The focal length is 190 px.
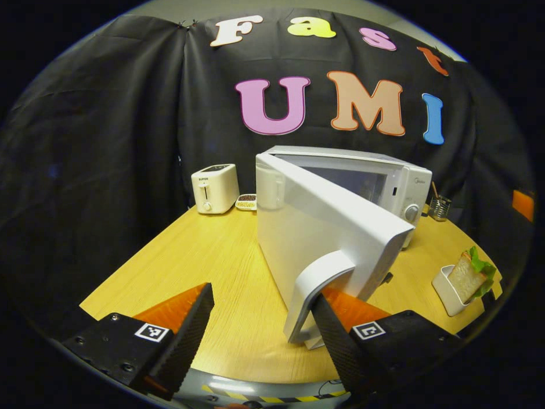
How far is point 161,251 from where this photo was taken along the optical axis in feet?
1.270

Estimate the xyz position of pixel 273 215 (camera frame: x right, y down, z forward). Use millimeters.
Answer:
(2, 19, 281)

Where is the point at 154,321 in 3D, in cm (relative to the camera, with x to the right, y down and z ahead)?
(-6.6, 7.6, 6.9)

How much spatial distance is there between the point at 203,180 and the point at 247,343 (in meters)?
0.513

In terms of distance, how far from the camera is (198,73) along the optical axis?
605 millimetres

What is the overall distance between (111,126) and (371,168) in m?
0.776

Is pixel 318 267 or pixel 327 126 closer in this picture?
pixel 318 267

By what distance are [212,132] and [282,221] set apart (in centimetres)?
69.1

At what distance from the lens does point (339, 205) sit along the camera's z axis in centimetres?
12.5

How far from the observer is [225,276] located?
330 mm

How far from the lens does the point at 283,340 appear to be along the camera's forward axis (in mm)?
196

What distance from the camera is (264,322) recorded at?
0.752ft

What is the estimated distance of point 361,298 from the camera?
0.111 meters

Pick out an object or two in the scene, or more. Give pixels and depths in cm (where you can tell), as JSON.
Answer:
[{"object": "white microwave", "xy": [397, 180], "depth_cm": 36.0}, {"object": "sandwich", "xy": [469, 273]}, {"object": "white toaster", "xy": [215, 188], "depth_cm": 56.5}, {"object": "small dish", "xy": [246, 201], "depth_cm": 65.8}]

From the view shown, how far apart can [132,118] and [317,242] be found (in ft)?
2.401

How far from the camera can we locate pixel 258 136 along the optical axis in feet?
2.399

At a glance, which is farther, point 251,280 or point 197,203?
point 197,203

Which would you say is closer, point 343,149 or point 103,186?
point 103,186
